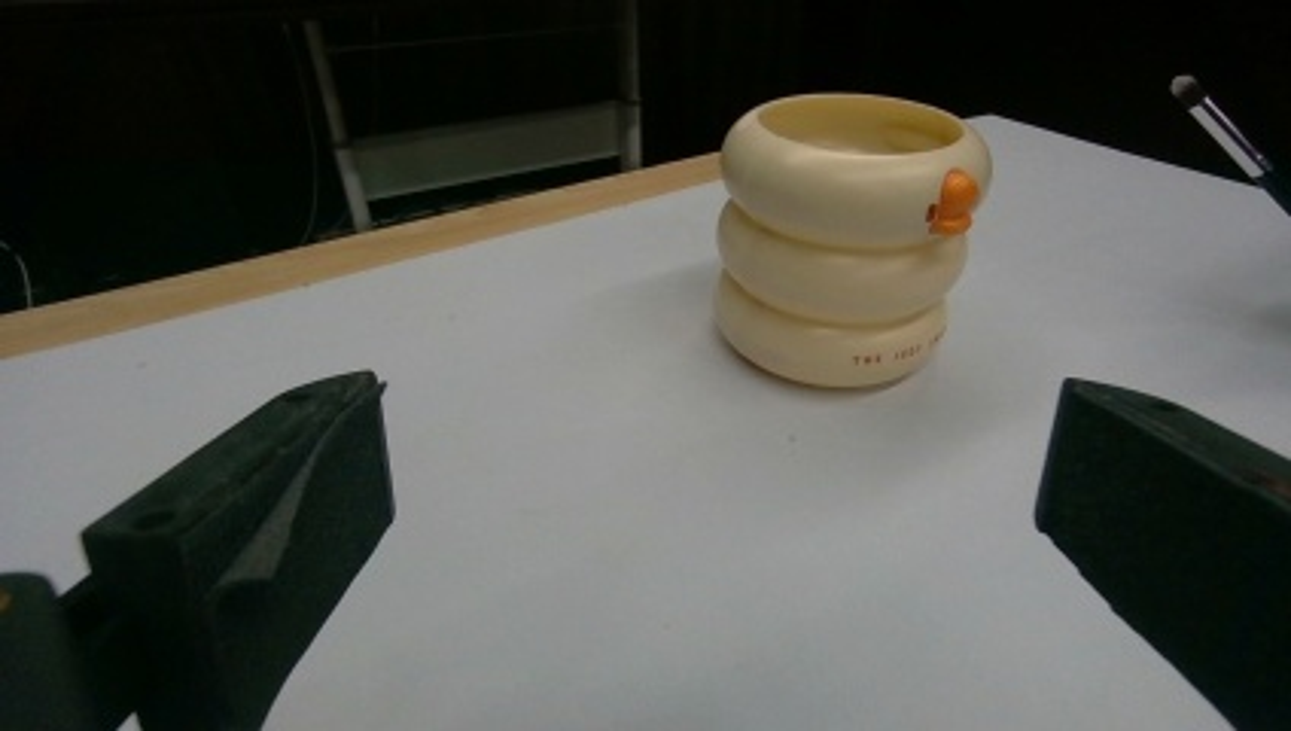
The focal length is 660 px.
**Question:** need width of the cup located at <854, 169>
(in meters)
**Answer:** Side to side, the width of the cup located at <854, 169> is about 0.097 m.

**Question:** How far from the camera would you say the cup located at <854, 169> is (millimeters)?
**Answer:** Along the camera's viewing axis, the cup located at <854, 169> is 226 mm out.

